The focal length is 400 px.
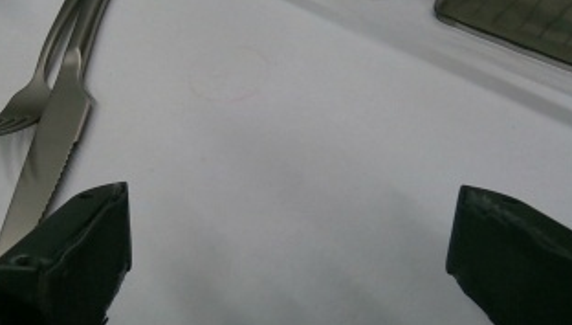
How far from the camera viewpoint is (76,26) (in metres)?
0.211

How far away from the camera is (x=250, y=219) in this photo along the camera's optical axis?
5.48 inches

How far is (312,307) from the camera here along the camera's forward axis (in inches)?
4.74

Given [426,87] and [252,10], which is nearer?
[426,87]

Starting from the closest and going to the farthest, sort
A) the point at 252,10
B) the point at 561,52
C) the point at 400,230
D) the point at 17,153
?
the point at 400,230 < the point at 17,153 < the point at 561,52 < the point at 252,10

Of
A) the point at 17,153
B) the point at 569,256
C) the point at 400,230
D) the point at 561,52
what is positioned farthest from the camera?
the point at 561,52

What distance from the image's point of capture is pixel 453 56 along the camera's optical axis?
0.634ft

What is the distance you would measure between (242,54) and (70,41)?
95mm

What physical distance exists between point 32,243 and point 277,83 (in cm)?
13.3

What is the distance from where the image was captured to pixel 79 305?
0.064m

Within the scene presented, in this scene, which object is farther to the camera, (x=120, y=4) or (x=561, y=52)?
(x=120, y=4)

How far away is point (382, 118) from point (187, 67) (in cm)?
9.3

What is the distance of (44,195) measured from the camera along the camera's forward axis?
148 millimetres

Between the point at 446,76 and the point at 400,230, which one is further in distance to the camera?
the point at 446,76

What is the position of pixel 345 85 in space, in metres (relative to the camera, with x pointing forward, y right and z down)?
(0.180, 0.026, -0.034)

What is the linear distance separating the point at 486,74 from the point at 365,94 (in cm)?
5.6

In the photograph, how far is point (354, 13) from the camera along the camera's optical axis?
21.2 centimetres

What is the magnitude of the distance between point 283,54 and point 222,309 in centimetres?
12.1

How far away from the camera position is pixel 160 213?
14.2cm

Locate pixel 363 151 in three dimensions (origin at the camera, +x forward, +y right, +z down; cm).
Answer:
(15.8, 3.0, -0.4)

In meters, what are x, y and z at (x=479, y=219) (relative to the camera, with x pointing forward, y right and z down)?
(0.086, 0.040, 0.012)

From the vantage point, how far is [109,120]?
6.76 inches

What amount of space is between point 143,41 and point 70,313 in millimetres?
173
